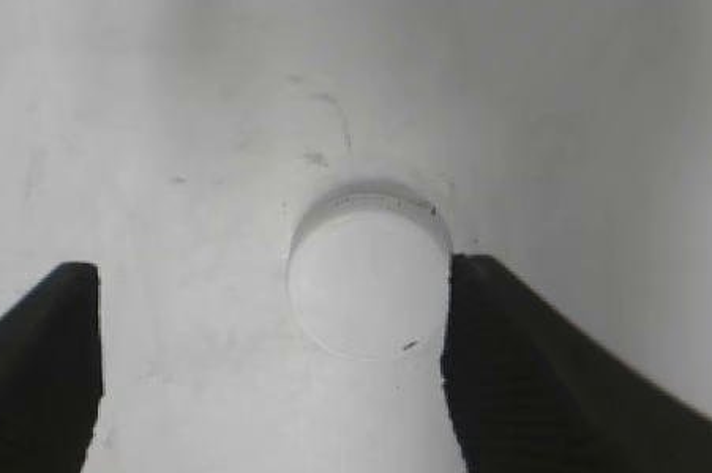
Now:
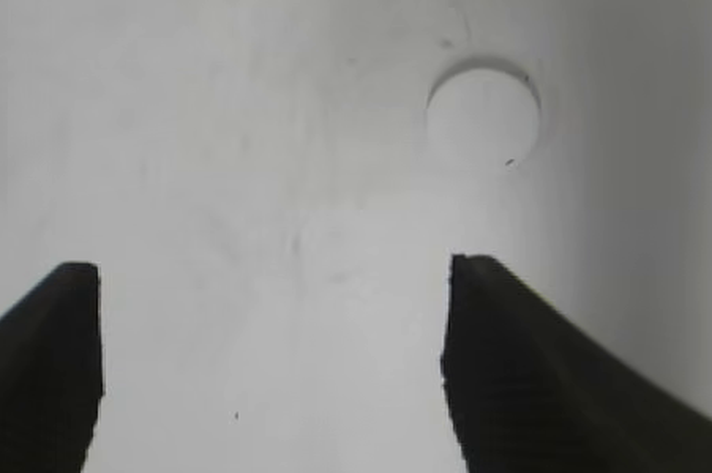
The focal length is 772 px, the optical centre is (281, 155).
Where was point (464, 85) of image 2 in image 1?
[345, 222]
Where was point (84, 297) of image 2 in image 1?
on the gripper
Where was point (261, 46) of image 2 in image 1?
[39, 161]
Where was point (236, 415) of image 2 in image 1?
out of view
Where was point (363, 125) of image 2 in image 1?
[201, 275]
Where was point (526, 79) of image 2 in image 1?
[434, 212]
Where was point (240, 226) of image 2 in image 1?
hidden
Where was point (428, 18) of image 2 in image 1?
[288, 122]
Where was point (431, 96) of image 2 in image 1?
[298, 236]
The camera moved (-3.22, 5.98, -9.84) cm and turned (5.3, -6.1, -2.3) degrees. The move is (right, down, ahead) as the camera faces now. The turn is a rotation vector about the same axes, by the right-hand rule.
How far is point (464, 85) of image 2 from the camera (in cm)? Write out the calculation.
Match in image 1: (345, 222)
Lens distortion: small
With the camera's turn undone = (345, 222) rotated by (-5.3, 6.1, 2.3) degrees = (426, 301)
Disparity in y = 301 - 85 = 216 px
Pixels from centre = 301 - 155 = 146 px
Depth = (focal length * move down - pixels from centre * move ahead) / disparity = (772 * 5.98 - 146 * (-9.84)) / 216 = (4616.56 - (-1436.64)) / 216 = 6053.2 / 216 = 28.0 cm
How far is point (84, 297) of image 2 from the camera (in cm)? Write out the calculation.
Match in image 1: it moves with the camera, so can't triangulate
Depth: about 11.0 cm
